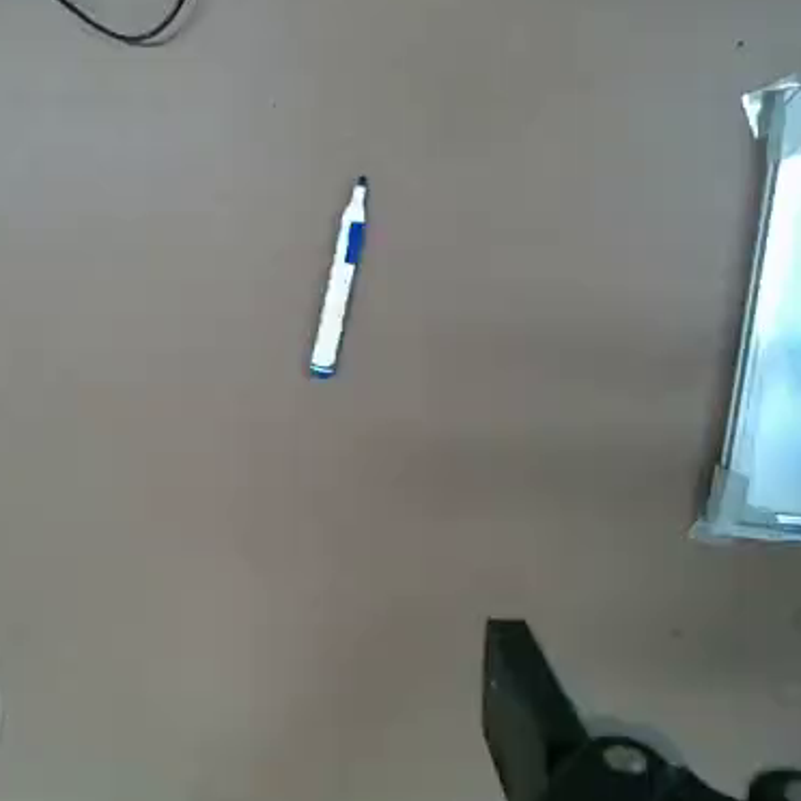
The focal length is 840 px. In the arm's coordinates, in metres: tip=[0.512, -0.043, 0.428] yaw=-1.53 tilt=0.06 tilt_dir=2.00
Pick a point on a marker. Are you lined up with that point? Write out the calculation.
Marker: pixel (354, 218)
Going straight down, the gripper lands at: (321, 343)
Offset right in the picture ≈ 0.021 m
Offset up in the picture ≈ 0.083 m
Picture right, in the arm's axes = (cos(yaw), sin(yaw)) = (cos(-1.53), sin(-1.53)) = (0.041, -0.999)
Picture up, in the arm's axes = (-sin(yaw), cos(yaw)) = (0.999, 0.041)
Move = offset right × picture right + offset up × picture up = 0.021 × (0.041, -0.999) + 0.083 × (0.999, 0.041) = (0.084, -0.018) m
Goal = tip + move = (0.512, -0.043) + (0.084, -0.018) = (0.596, -0.061) m
Length of the move = √(0.084² + (-0.018)²) = 0.086 m
Lined up (within 0.02 m)? 0.086 ≥ 0.02, so no
